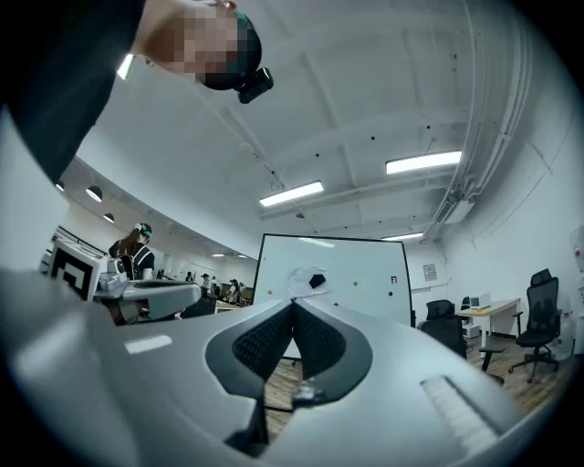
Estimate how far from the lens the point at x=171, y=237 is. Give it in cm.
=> 354.8 centimetres
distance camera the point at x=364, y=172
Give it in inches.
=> 104.3 inches
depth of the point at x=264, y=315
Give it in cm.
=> 7.4 centimetres
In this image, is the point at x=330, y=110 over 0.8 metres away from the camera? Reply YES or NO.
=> YES
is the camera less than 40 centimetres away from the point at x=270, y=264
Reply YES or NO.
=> NO
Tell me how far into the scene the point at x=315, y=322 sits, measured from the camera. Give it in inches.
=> 2.9 inches
